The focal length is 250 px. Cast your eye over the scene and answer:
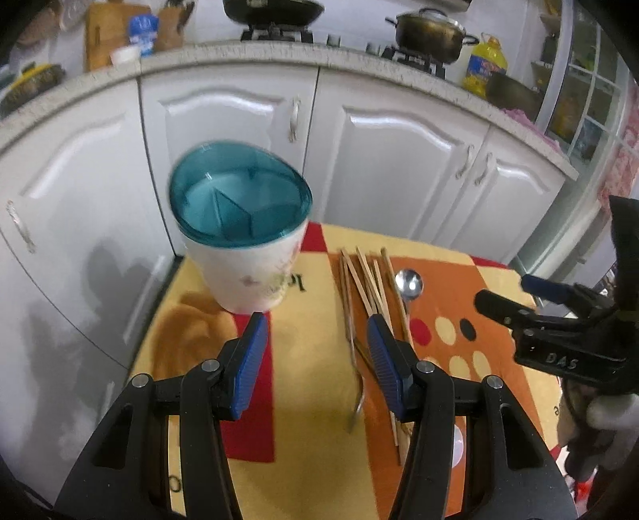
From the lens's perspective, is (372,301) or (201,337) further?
(372,301)

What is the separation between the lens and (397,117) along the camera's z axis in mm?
470

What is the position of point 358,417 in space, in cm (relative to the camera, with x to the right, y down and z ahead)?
(3.9, 14.3, 19.3)

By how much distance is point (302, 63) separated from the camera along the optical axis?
384 mm

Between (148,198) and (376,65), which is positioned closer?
(376,65)

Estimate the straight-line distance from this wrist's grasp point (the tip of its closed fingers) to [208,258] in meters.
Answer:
0.099

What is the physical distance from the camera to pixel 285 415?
0.614ft

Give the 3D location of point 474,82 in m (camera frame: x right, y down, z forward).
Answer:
(0.645, -0.729, 0.641)

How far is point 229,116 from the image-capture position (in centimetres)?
47.6

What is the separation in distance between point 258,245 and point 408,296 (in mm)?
206

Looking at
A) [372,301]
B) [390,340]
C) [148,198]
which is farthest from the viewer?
[148,198]

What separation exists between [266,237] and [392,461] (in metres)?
0.226

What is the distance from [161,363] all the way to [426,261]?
1.227ft

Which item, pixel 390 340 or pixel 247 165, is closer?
pixel 390 340

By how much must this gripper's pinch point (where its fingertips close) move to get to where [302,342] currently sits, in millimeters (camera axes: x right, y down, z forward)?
(-13, 47, 110)

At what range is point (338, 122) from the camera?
1.614 feet

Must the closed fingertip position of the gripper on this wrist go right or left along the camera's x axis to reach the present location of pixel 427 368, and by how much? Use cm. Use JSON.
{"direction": "right", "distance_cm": 3.9}

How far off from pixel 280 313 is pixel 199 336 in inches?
3.57

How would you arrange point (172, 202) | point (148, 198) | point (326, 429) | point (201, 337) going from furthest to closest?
point (148, 198) → point (201, 337) → point (326, 429) → point (172, 202)

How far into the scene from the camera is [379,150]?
0.538 m

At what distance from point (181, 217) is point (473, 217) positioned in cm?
79.1

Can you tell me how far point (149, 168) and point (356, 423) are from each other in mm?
771

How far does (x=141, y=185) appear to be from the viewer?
0.541 m

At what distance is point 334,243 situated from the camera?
34.5 centimetres

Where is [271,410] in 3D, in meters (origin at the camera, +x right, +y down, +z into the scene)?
(-0.040, 0.132, 0.188)

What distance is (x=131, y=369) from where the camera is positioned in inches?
21.42

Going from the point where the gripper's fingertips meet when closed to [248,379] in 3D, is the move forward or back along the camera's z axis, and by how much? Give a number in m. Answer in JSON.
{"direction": "back", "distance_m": 0.049}
